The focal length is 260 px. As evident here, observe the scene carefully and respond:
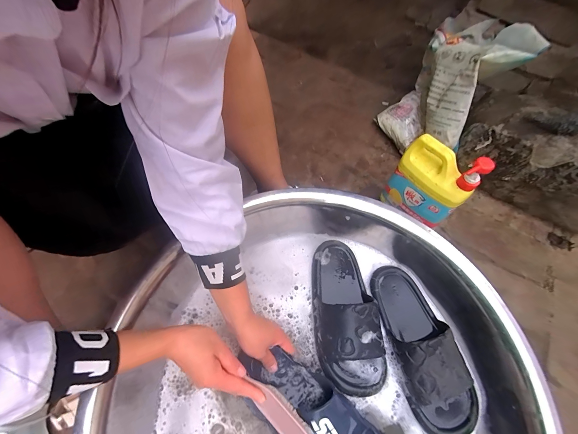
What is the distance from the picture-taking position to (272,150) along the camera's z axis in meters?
0.475

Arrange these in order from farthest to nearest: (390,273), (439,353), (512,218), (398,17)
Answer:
(398,17)
(512,218)
(390,273)
(439,353)

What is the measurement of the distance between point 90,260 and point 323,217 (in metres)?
0.552

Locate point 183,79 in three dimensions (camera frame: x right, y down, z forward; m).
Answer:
(-0.099, -0.129, 0.241)

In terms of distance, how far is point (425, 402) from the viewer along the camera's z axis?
37.6cm

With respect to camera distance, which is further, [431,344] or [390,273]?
[390,273]

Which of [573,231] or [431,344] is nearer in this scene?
[431,344]

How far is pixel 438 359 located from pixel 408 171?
0.342m

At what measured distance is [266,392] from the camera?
0.381 metres

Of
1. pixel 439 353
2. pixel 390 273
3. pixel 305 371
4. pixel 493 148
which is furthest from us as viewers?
pixel 493 148

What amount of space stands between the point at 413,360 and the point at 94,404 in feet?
1.477

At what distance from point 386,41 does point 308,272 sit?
104.3cm

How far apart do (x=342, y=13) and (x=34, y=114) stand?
4.341 feet

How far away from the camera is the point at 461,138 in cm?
65.8

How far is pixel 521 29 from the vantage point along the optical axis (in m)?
0.579

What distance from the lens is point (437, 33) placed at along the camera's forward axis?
68.4 cm

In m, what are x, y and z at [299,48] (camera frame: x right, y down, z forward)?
(0.043, -0.685, 1.049)

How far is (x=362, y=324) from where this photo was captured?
0.414 m

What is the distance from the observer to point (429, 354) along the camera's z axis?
389 mm

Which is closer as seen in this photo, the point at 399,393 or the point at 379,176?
the point at 399,393

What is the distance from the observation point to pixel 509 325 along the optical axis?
37.9cm

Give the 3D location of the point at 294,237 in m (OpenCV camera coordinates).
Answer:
(0.012, 0.046, 0.582)

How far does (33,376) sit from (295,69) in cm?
107.3
